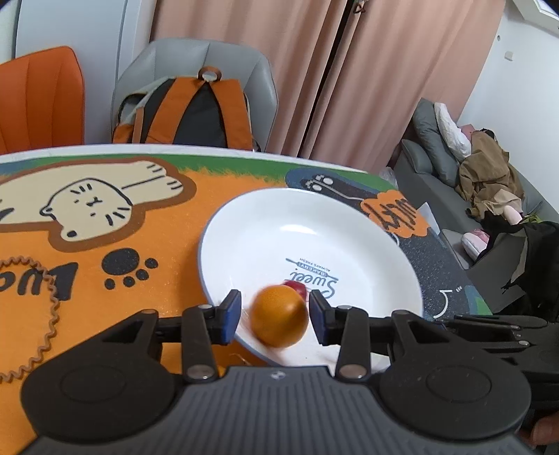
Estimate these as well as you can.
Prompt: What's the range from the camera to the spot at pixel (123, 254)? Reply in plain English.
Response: In this image, the depth of the spot at pixel (123, 254) is roughly 21 centimeters.

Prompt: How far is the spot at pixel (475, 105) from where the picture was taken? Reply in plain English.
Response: The spot at pixel (475, 105) sits 176 centimeters from the camera.

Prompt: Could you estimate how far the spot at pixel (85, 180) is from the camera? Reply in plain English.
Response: In this image, the depth of the spot at pixel (85, 180) is roughly 26 centimeters.

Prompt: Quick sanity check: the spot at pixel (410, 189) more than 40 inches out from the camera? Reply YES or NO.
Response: YES

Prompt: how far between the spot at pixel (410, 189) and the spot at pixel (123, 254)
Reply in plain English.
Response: In the real scene, the spot at pixel (410, 189) and the spot at pixel (123, 254) are separated by 193 centimeters, point to point.

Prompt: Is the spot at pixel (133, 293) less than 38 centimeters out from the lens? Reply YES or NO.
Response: YES

